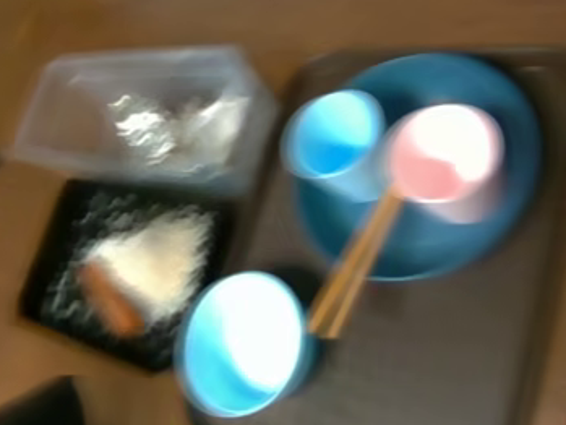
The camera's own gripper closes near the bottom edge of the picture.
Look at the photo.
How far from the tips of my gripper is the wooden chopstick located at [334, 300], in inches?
14.6 in
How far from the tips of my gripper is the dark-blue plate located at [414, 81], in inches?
16.7 in
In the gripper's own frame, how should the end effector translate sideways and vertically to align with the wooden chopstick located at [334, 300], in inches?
right: 0.4 in / down: 7.1 in
